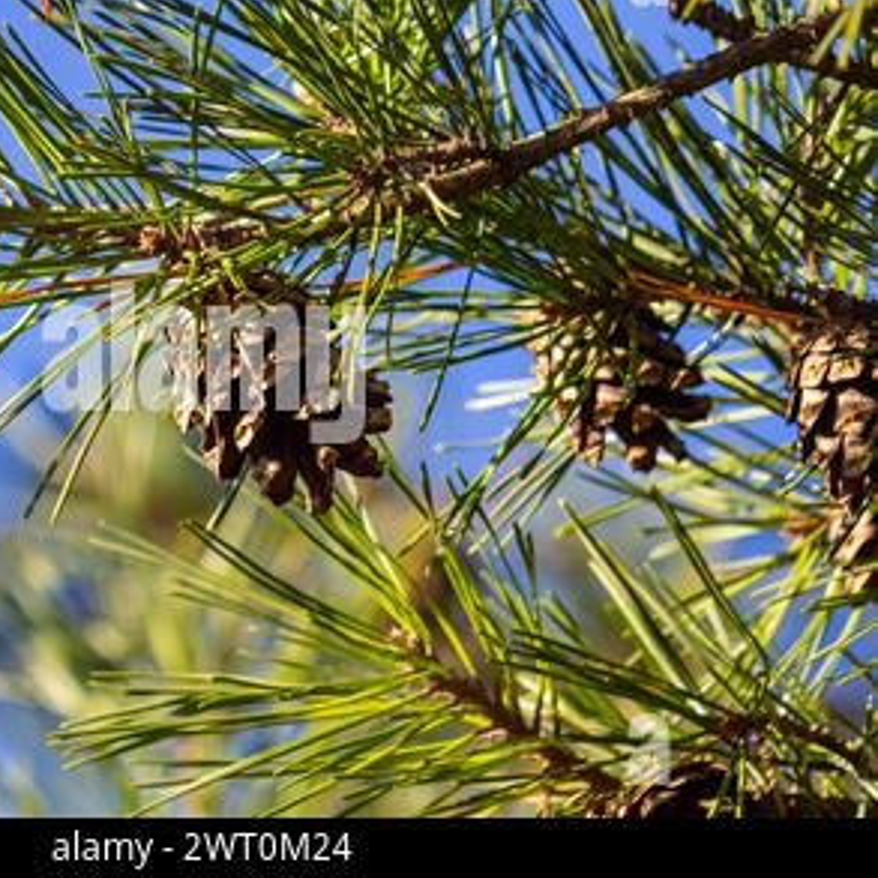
**Please report the distance between the lens and the surface at (367, 115).**
579 millimeters.

**For this image, determine the depth of the surface at (58, 232).**
563 millimeters.

**Determine the distance from the small pine cone at (277, 427) to the pine branch at (630, 109).**
81 millimeters.

**Camera distance of the small pine cone at (277, 427)?**
585 millimeters.

**how far away is the pine branch at (630, 109) from the camera in this shot**
572 millimeters.

**Estimate depth: the surface at (187, 244).**
571 millimeters.

**What's the distance to the surface at (172, 49) from the camera position?**
632 millimeters.

